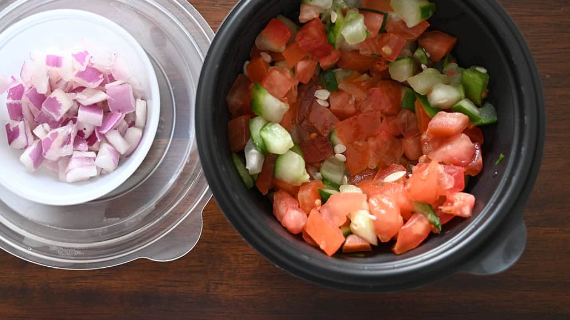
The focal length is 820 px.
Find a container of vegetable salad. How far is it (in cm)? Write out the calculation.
Pixel: (371, 122)
Edges: (238, 3), (520, 253)
Apparent size = √((520 - 238)² + (253 - 3)²) = 377 px
Real size ≈ 14.5 cm
Depth = focal length × real size / apparent size = 820 × 14.5 / 377 = 31.5 cm
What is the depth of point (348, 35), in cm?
31.6
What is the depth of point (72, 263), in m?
0.36
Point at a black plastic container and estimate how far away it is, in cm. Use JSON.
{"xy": [473, 48], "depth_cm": 31.9}
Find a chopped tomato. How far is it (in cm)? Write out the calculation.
Pixel: (323, 233)
Edges: (309, 213), (338, 249)
Apparent size = √((338 - 309)² + (249 - 213)²) = 46 px
Real size ≈ 1.8 cm
Depth = focal length × real size / apparent size = 820 × 1.8 / 46 = 32.1 cm
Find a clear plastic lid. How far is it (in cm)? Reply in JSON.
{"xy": [154, 182], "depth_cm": 36.2}
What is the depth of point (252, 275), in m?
0.36
